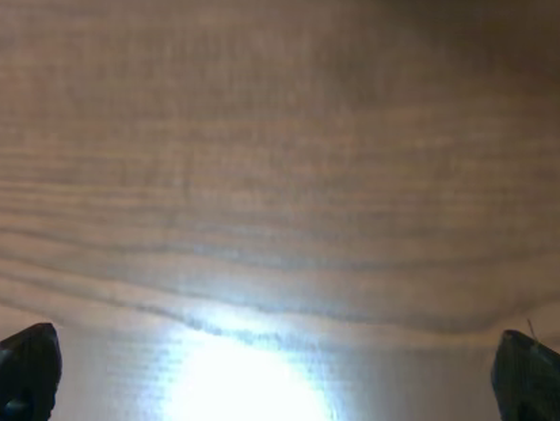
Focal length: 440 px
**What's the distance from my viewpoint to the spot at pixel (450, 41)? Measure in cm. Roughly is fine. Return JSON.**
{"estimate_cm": 23}

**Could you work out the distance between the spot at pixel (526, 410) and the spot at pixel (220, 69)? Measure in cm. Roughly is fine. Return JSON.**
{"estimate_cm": 22}

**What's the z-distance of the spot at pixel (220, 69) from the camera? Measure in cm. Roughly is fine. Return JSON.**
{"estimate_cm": 25}

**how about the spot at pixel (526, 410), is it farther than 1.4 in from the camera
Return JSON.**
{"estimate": true}

